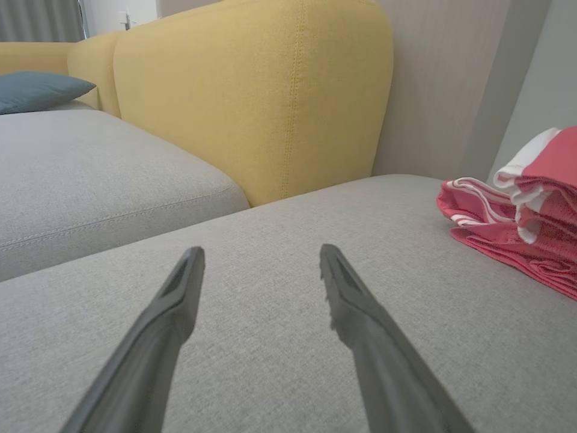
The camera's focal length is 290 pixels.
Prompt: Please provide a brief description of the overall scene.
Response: The photo shows a close view of a sofa with a grey seat and a yellow, rounded backrest. A folded red and white cloth lies at the right, and a blue-grey pillow is visible at the far left. Two dark gripper fingers extend into the view from the bottom edge.

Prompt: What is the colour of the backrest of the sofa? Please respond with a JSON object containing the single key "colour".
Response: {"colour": "yellow"}

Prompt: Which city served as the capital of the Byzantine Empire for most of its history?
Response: Constantinople

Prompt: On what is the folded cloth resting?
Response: On the sofa seat

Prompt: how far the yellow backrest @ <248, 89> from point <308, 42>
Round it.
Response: ~13 cm.

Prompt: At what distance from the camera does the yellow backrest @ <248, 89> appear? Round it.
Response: ~55 cm.

